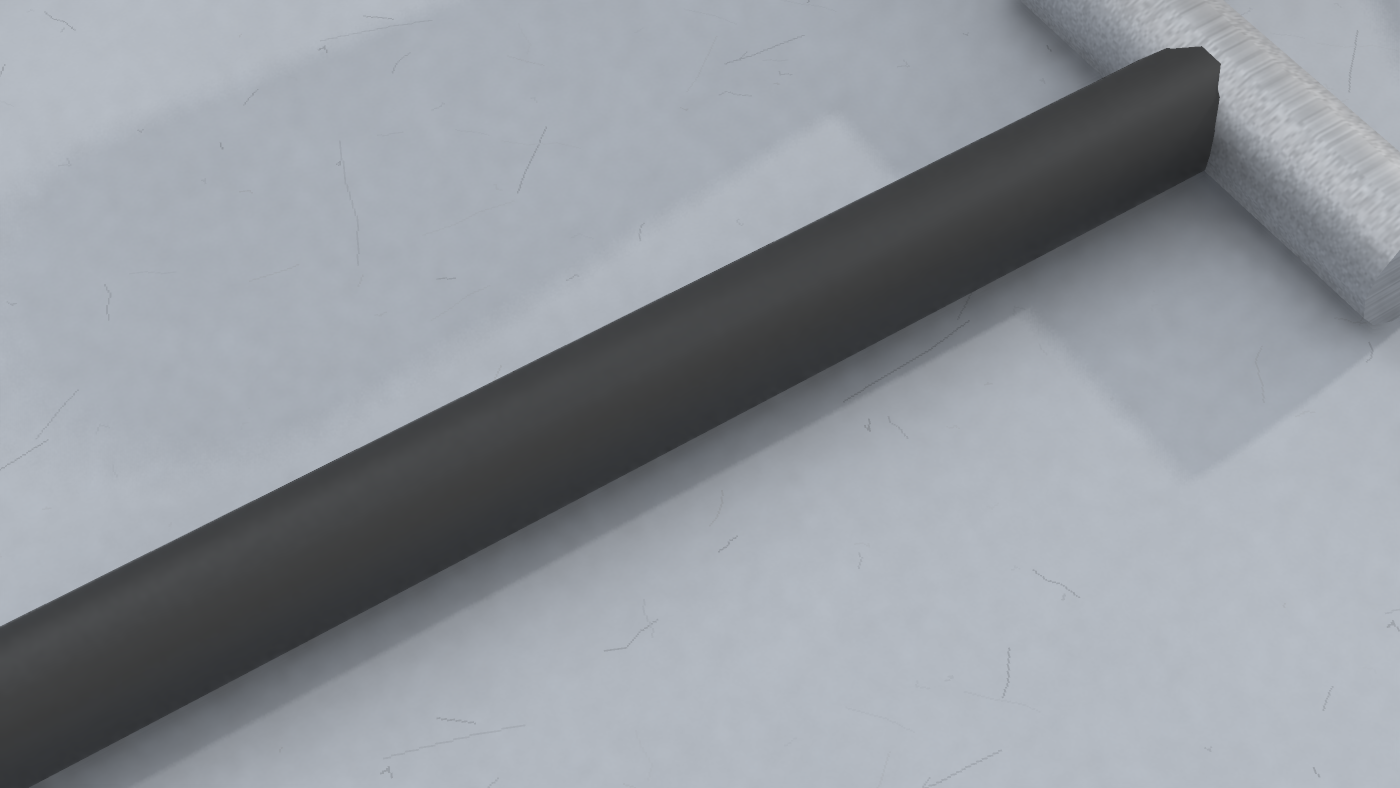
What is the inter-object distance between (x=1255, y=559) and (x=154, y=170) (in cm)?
22.3

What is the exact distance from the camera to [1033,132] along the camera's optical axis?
0.42 meters

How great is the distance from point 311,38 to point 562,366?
0.12 m

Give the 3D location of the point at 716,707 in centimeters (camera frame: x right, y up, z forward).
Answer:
(0.3, -5.2, 37.3)

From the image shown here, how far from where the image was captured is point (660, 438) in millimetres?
389

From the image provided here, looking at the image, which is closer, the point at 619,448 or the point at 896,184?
the point at 619,448

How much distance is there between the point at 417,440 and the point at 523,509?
21 mm

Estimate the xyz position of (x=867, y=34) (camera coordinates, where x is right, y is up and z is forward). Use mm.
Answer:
(35, 75, 471)

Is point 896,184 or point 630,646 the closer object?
point 630,646

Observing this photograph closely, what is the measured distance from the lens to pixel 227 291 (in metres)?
0.43

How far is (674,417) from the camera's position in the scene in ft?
1.27

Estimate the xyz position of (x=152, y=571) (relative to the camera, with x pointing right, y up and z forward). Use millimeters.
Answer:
(-87, -28, 360)

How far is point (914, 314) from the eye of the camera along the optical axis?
1.343 ft

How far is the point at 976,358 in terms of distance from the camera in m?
0.42

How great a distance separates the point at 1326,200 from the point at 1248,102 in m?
0.03

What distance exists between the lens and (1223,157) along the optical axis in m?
0.43

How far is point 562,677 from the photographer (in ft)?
1.24

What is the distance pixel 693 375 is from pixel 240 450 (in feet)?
0.28

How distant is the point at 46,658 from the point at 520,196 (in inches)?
5.48

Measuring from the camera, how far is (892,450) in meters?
0.41

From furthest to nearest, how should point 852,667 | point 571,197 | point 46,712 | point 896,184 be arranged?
1. point 571,197
2. point 896,184
3. point 852,667
4. point 46,712

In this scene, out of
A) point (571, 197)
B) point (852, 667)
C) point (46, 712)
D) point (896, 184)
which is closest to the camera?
point (46, 712)
